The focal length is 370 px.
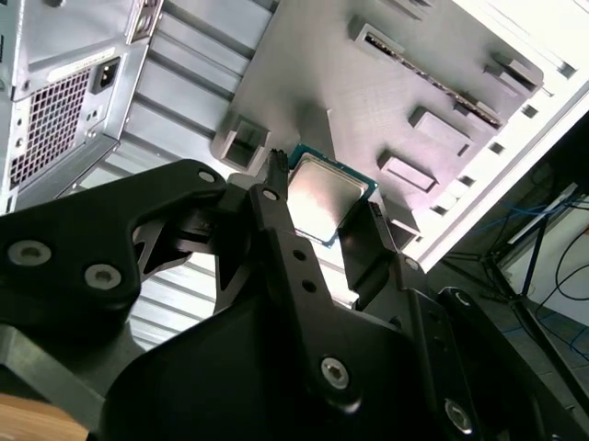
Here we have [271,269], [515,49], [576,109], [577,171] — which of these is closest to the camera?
[271,269]

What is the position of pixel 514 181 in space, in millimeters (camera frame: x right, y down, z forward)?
(221, -37, 360)

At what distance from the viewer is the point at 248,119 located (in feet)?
1.05

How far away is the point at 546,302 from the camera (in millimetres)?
1446

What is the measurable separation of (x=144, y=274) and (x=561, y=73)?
36.4 centimetres

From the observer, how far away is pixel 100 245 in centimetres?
7.0

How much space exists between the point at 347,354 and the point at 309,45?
0.899ft

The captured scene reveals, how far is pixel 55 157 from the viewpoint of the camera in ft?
0.83

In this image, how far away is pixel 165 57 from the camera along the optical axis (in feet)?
0.98

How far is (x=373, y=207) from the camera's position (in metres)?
0.15

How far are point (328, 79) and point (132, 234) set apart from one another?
0.26 metres

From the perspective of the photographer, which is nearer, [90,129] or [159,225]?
[159,225]

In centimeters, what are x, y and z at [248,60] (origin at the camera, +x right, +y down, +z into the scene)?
(-3.7, -13.1, 30.0)

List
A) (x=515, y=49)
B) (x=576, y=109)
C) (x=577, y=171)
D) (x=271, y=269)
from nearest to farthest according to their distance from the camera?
(x=271, y=269)
(x=515, y=49)
(x=576, y=109)
(x=577, y=171)

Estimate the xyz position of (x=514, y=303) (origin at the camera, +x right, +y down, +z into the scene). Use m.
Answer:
(0.696, 0.268, 1.133)

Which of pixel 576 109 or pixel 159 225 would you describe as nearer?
pixel 159 225

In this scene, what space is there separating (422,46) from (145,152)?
26.1 cm

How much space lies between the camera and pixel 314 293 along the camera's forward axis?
0.08 meters

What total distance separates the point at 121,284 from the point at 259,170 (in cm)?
28.6

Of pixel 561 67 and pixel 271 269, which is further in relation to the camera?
pixel 561 67

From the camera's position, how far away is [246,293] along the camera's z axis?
0.09 m

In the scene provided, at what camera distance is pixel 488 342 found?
0.10m

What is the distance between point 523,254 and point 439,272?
333 mm
